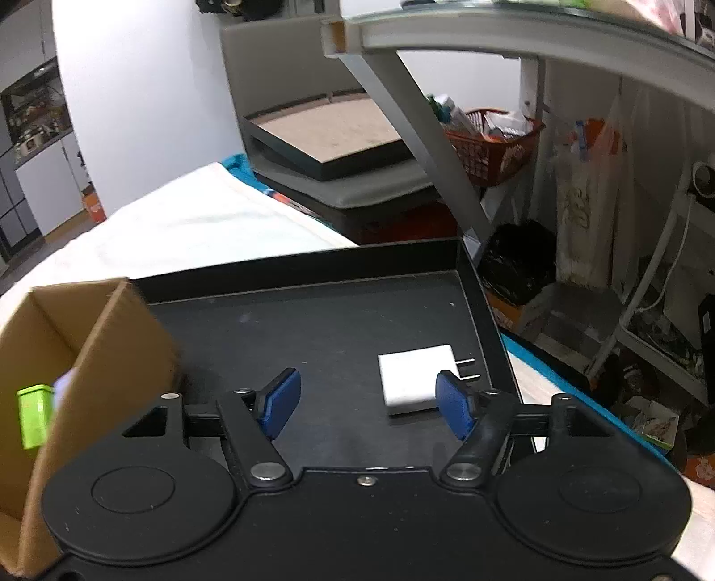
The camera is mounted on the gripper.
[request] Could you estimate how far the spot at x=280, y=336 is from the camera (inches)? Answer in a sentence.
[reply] From the viewpoint of this photo, the spot at x=280, y=336 is 9.4 inches away.
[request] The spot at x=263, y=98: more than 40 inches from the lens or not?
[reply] Nope
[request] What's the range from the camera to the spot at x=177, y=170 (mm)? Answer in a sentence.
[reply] The range from the camera to the spot at x=177, y=170 is 1255 millimetres.
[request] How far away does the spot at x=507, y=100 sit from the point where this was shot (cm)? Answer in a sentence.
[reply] The spot at x=507, y=100 is at a depth of 53.9 centimetres.
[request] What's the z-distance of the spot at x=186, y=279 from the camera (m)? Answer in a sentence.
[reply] The spot at x=186, y=279 appears at a camera distance of 0.265 metres.
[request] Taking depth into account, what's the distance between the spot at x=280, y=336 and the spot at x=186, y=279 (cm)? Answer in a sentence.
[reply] The segment joining the spot at x=280, y=336 and the spot at x=186, y=279 has a length of 10.9 centimetres.
